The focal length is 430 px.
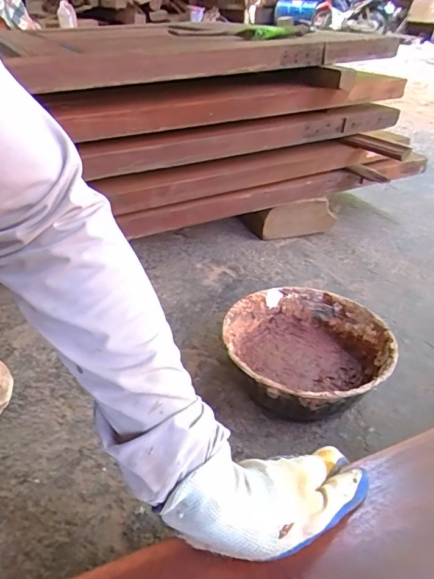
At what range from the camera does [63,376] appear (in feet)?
1.861

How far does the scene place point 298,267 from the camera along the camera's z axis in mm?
833

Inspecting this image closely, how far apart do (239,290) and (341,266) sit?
23.4cm

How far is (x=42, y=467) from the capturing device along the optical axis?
18.00 inches

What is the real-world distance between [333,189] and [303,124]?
15.3 cm

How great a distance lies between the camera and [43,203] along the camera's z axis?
0.811 feet

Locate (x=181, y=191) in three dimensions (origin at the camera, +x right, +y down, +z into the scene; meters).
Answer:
(-0.063, -0.173, 0.761)

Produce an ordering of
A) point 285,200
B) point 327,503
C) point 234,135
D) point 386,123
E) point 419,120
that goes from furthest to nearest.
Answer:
point 419,120
point 386,123
point 285,200
point 234,135
point 327,503

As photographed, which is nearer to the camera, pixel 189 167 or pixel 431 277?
pixel 189 167

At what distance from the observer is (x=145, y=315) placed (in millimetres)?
272

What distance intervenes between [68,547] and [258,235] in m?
0.681

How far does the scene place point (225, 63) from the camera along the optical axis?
2.591 ft

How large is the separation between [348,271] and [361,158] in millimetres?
269

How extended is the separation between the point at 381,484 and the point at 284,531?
0.336 feet

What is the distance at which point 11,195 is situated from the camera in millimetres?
237

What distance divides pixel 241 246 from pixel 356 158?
31.6 cm

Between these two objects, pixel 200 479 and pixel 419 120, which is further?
pixel 419 120

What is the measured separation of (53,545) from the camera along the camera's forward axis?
0.393 meters

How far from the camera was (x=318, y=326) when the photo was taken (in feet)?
2.070

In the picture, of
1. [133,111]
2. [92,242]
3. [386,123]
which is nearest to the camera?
[92,242]

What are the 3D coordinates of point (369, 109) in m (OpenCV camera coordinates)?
(0.326, -0.385, 0.926)

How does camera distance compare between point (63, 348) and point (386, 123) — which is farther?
point (386, 123)

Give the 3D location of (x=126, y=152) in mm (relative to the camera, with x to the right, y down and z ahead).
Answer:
(-144, -218, 691)
